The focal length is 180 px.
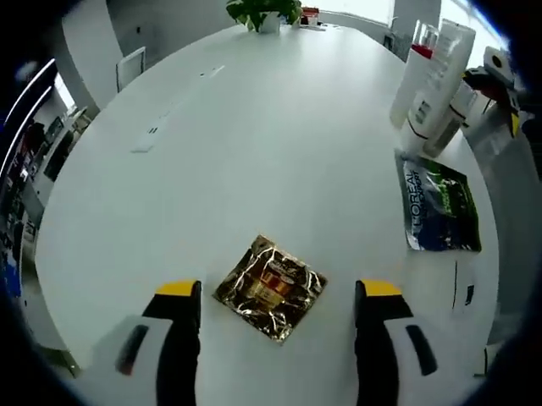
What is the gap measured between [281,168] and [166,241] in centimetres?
13.0

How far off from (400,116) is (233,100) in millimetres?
244

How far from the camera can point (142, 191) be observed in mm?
170

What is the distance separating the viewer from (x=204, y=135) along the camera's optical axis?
0.200 m

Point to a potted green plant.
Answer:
(264, 12)

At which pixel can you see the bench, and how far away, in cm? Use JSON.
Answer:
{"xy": [254, 127], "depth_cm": 19.9}

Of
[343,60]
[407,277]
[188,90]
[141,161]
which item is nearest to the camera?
[407,277]

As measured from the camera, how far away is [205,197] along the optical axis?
0.523ft

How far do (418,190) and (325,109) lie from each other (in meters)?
0.156

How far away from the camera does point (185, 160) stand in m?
0.184

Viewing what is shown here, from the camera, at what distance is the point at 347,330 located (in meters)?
0.101

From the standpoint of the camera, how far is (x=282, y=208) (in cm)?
15.0

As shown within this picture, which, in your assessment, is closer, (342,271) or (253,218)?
(342,271)

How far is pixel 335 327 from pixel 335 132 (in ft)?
0.645

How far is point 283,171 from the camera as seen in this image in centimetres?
16.7

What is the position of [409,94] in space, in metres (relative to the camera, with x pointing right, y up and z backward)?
(0.168, 0.134, -0.142)

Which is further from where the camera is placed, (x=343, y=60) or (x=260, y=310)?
(x=343, y=60)

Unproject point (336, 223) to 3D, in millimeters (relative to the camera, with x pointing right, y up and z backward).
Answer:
(51, -18, -140)

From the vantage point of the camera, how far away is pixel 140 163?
0.630 ft
